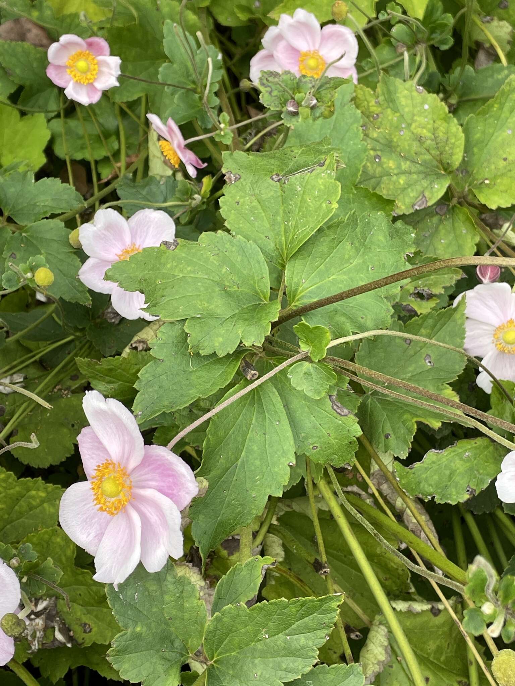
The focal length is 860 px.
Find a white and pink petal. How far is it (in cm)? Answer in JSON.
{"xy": [157, 528], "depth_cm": 28.9}
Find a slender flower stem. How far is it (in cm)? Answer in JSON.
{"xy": [324, 557], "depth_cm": 33.9}
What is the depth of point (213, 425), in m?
0.294
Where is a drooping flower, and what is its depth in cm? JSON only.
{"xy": [125, 495], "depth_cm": 29.6}
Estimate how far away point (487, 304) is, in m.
0.360
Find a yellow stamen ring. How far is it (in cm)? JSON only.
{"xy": [111, 488], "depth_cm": 29.3}
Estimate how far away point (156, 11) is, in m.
0.406
